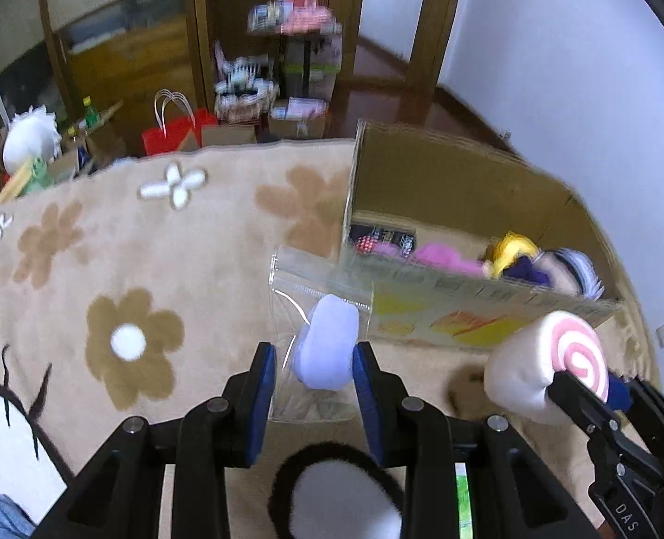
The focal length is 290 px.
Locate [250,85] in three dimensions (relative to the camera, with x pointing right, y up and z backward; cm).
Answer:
(-32.7, 77.2, -98.1)

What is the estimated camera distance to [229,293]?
0.793 ft

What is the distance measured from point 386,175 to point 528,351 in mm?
199

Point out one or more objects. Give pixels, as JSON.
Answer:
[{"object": "clear bag", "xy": [325, 348]}]

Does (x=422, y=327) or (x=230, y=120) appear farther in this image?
(x=230, y=120)

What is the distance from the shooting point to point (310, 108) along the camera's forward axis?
108.9 cm

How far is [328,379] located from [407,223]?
9.09 inches

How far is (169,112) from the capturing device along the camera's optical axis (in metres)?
1.017

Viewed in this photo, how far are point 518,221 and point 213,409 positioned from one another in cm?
32.8

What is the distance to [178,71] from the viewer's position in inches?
34.78

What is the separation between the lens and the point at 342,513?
5.97 inches

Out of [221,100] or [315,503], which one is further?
[221,100]

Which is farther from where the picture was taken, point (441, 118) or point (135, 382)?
point (441, 118)

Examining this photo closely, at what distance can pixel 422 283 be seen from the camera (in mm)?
152

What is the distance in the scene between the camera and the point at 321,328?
11.5 centimetres

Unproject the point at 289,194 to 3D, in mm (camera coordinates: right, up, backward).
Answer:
(-47, 86, -317)

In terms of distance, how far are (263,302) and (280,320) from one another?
12.8 centimetres

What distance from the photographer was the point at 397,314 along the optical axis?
18.8cm
